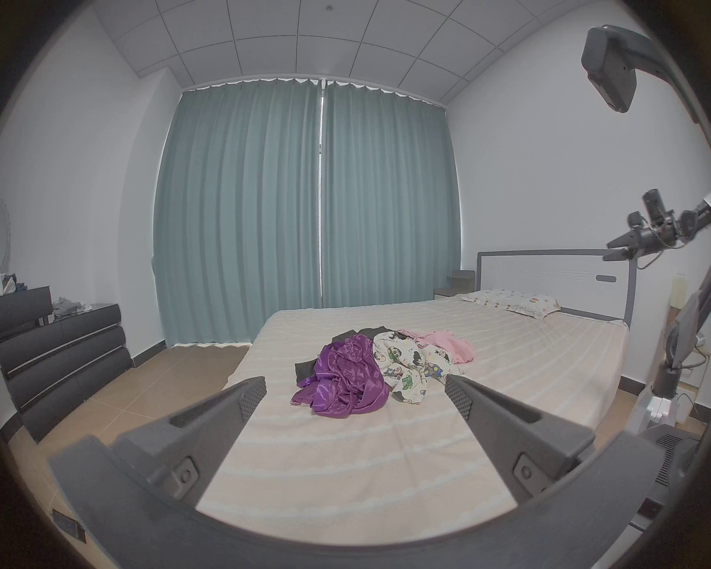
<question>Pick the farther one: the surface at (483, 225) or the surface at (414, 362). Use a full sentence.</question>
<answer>Out of the surface at (483, 225) and the surface at (414, 362), the one further from the camera is the surface at (483, 225).</answer>
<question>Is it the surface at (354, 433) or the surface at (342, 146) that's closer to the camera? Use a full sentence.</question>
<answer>Of the surface at (354, 433) and the surface at (342, 146), the lower depth value goes to the surface at (354, 433).</answer>
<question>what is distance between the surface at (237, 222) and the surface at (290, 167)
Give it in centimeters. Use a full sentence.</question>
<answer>The actual distance between the surface at (237, 222) and the surface at (290, 167) is close to 70 cm.</answer>
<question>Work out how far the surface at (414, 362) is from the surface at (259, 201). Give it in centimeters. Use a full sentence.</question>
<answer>The straight-line distance between the surface at (414, 362) and the surface at (259, 201) is 175 cm.</answer>
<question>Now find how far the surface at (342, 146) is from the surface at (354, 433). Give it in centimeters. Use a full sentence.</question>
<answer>Measured point to point, the surface at (354, 433) and the surface at (342, 146) are 214 cm apart.</answer>
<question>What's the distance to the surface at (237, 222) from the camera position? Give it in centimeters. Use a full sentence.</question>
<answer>The surface at (237, 222) is at a depth of 151 cm.</answer>
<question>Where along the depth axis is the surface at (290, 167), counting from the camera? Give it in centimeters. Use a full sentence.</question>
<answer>Measured from the camera, the surface at (290, 167) is 156 cm away.</answer>
